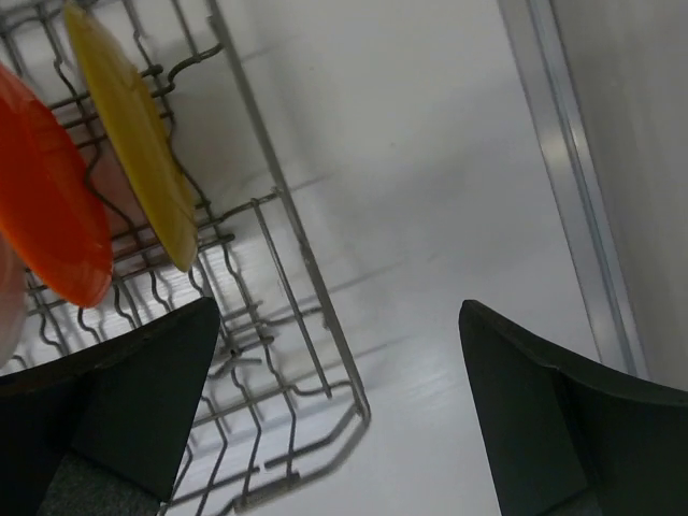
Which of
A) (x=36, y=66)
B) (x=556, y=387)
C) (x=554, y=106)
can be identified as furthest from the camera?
(x=554, y=106)

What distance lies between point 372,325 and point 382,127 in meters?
0.15

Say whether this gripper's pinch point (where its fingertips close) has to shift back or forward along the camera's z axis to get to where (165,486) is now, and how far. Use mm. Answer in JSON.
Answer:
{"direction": "back", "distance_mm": 40}

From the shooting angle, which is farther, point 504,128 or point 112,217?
point 504,128

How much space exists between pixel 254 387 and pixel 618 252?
1.089 feet

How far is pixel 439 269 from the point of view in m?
0.34

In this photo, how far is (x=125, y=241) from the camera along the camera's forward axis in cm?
31.2

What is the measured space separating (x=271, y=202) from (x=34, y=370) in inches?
9.59

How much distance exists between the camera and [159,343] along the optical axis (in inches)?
4.17

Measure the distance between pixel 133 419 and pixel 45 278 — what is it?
0.495ft

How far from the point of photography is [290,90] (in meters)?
0.31

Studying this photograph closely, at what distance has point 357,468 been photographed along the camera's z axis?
1.160ft

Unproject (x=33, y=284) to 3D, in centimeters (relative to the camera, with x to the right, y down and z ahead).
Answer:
(-23.7, 2.2, 30.9)

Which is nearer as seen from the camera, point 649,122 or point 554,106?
point 649,122

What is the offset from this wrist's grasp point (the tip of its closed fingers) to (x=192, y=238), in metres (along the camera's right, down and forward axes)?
(-0.088, -0.029, 0.097)

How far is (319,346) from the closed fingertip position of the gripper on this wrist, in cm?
19.6

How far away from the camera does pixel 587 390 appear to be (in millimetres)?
71

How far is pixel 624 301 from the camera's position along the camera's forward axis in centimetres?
36.7

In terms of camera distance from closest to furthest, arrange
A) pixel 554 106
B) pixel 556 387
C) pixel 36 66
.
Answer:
pixel 556 387, pixel 36 66, pixel 554 106

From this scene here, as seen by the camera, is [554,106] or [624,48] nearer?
[624,48]

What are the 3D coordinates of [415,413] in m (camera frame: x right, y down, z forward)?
(0.052, 0.133, 0.353)

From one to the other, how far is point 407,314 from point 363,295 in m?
0.04

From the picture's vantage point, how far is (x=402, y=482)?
359 mm

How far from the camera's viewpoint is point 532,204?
34.2 centimetres

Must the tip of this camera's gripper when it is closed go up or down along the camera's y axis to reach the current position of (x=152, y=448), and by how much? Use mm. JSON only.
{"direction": "down", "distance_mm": 28}

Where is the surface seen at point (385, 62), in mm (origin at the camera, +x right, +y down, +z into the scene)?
(24, -146, 319)

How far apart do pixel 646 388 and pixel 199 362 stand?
0.12 metres
